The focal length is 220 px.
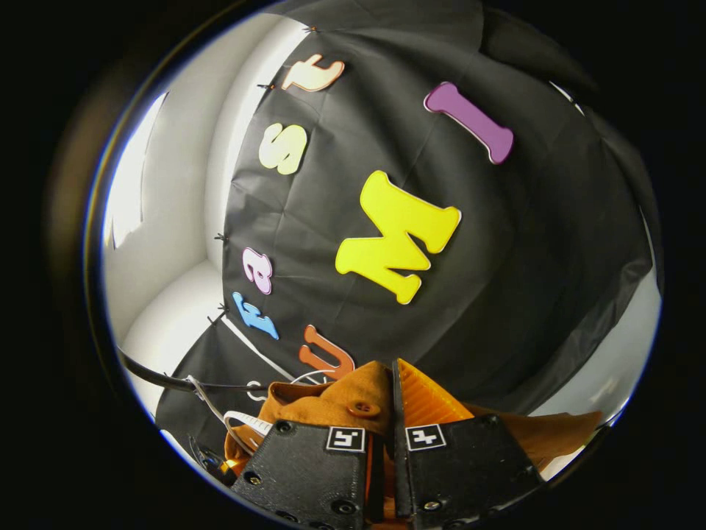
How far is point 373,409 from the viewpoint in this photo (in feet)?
0.26

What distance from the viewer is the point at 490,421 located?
0.05 meters

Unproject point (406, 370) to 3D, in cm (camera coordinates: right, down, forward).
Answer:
(3.2, 7.4, 12.1)

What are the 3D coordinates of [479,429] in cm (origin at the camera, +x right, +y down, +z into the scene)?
(4.5, 6.9, 4.8)

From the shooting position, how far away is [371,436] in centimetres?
6.0

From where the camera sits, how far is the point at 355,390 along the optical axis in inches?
3.90

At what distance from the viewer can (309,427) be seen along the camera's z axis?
0.207 ft

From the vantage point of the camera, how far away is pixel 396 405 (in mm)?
87

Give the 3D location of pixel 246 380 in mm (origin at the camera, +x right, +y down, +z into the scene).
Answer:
(-541, 604, 825)

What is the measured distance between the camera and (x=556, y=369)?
537 millimetres

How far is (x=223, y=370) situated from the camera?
2.812 feet

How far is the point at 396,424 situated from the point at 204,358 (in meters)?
1.28

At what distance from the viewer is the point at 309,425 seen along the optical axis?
6.5 cm
